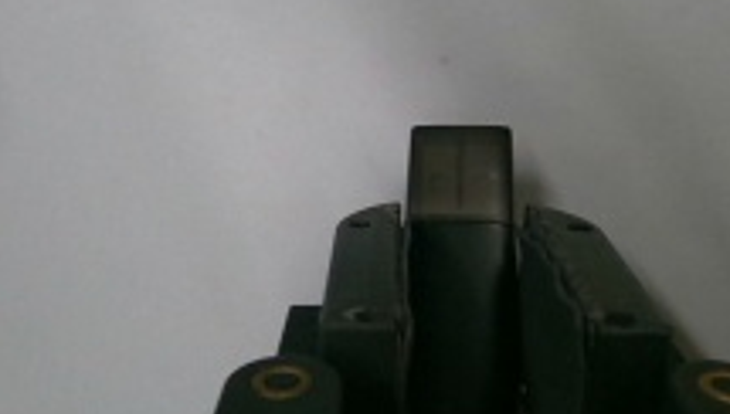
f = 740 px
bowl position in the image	no bowl visible
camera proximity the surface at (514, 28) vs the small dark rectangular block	the small dark rectangular block
